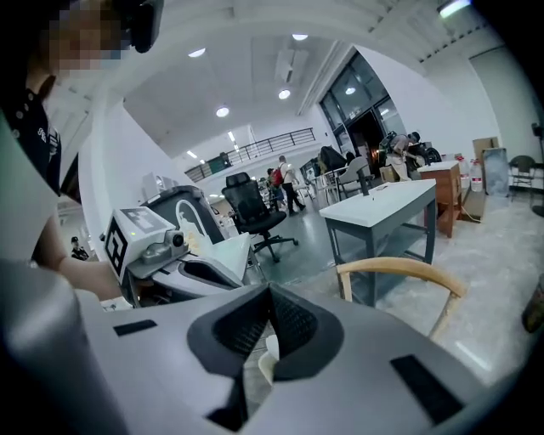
Prompt: Pixel (342, 177) and pixel (213, 238): distance, in mm? A rough figure will do. Spell it out.
Response: One thousand seven hundred nine millimetres.

Prompt: How far would I have to move to get from pixel (257, 163) to pixel (241, 264) in a straight line, in mm? A rough figure will do. Spell it out.
Response: Six thousand two hundred fifty-five millimetres.

Prompt: From where the camera is, is pixel (254, 165) the more distant one compared to pixel (342, 177)? (yes/no)
Response: Yes.

